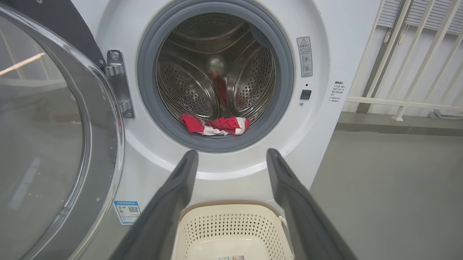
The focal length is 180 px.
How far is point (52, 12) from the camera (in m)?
0.201
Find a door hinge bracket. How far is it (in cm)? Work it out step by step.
Location: (118, 82)
Endpoints: (110, 50), (123, 117)
Span in pixels = √((123 − 110)² + (117 − 50)²) = 68 px
True span ≈ 13.7 cm
Depth = focal length × true span ÷ span in pixels = 180 × 13.7 ÷ 68 = 36.3 cm
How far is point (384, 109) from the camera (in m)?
1.529
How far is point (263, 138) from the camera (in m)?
0.468
